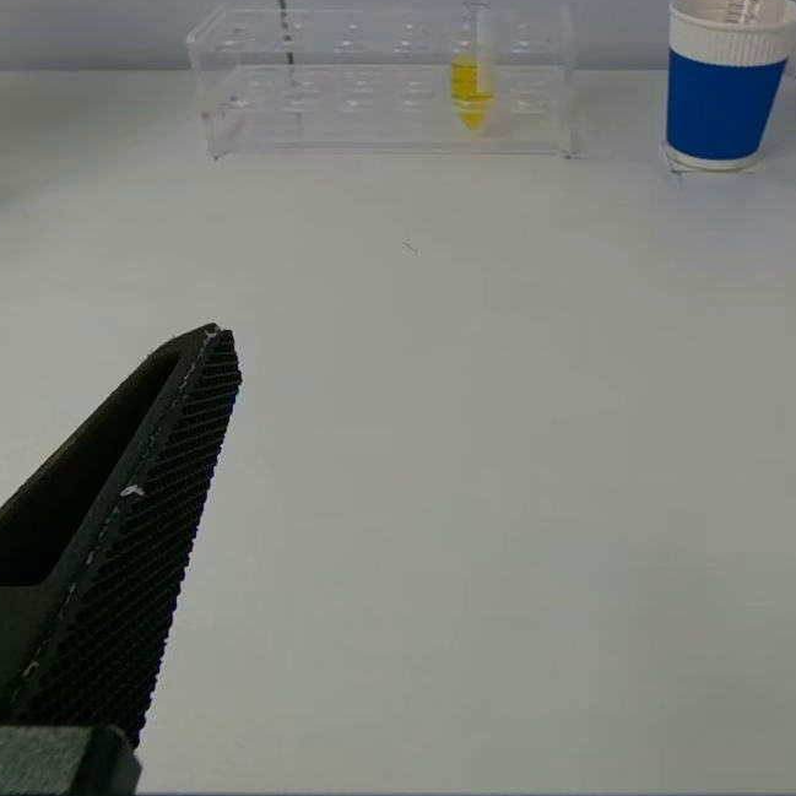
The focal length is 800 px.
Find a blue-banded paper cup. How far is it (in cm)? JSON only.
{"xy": [730, 57], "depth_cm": 45.0}
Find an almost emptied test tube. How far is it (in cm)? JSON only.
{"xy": [474, 63], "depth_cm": 49.3}
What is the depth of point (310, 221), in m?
0.45
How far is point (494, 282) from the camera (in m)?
0.40
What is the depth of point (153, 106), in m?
0.59
